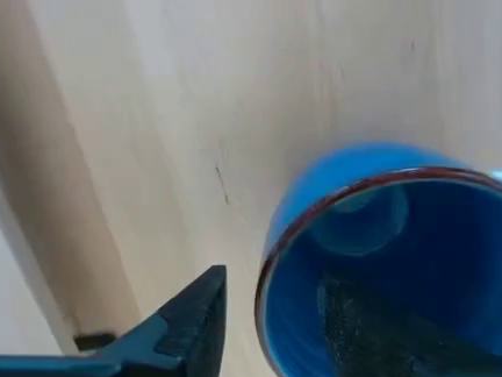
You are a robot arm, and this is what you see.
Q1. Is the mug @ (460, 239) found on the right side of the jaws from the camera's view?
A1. Yes.

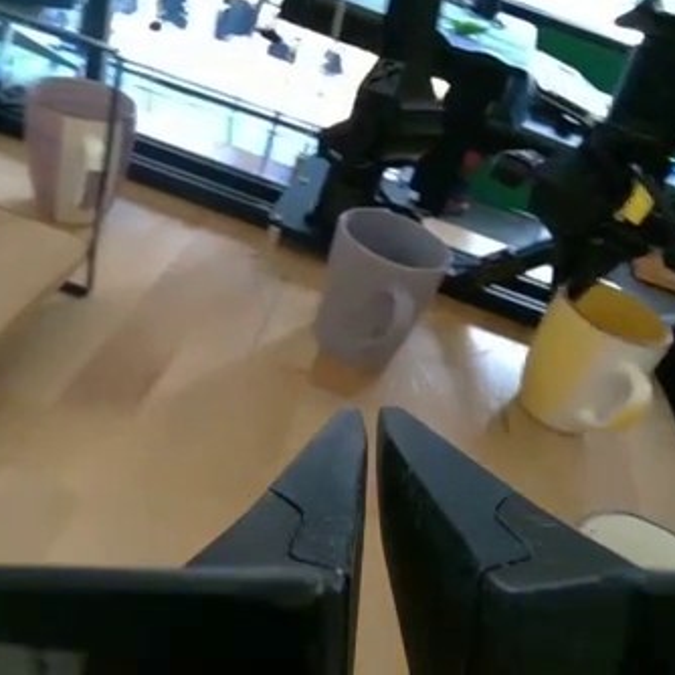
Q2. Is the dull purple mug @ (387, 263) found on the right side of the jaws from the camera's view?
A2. Yes.

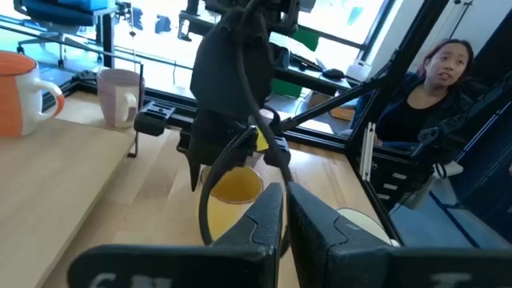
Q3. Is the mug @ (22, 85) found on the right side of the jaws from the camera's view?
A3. No.

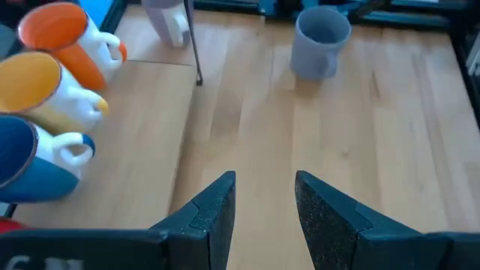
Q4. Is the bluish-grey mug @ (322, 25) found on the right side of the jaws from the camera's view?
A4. Yes.

